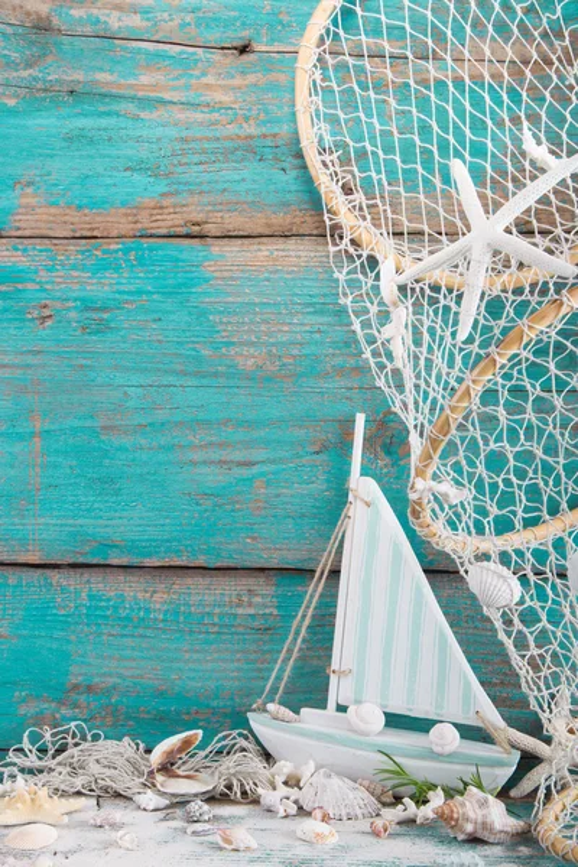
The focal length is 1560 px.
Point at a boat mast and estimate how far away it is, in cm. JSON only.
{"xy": [347, 562], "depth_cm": 106.2}
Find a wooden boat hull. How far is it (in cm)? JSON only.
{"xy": [367, 757], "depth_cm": 101.9}
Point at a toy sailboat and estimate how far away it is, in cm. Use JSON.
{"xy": [387, 661], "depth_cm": 104.5}
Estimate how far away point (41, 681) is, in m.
1.103
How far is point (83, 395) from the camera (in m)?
1.113
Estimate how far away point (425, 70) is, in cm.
111.3
